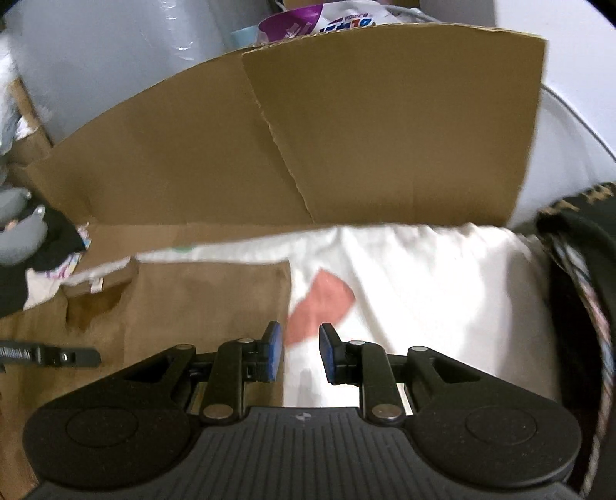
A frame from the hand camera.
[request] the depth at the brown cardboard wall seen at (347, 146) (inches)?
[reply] About 8.5 inches from the camera.
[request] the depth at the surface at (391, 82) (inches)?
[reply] About 6.1 inches from the camera.
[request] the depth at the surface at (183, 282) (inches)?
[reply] About 11.0 inches from the camera.
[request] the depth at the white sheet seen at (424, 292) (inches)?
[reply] About 8.2 inches from the camera.
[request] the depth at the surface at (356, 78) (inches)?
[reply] About 6.3 inches from the camera.
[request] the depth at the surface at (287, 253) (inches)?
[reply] About 11.1 inches from the camera.
